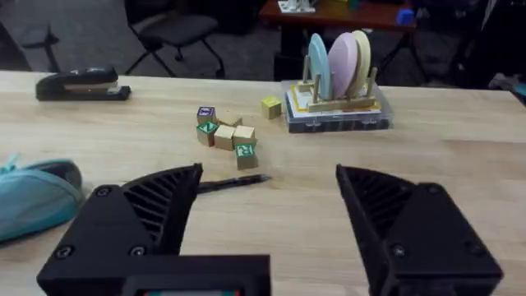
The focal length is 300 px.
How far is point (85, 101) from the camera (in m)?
0.627
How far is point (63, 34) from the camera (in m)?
2.846
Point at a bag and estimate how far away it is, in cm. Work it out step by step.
Position in the image: (33, 198)
Edges: (42, 161), (42, 230)
Span in pixels = 230 - 161 = 69 px
Physical span ≈ 9.3 cm
Depth = focal length · physical span / span in pixels = 300 · 9.3 / 69 = 40.4 cm
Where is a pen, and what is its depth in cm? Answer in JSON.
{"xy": [234, 183], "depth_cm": 45.8}
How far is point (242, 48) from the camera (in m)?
2.783
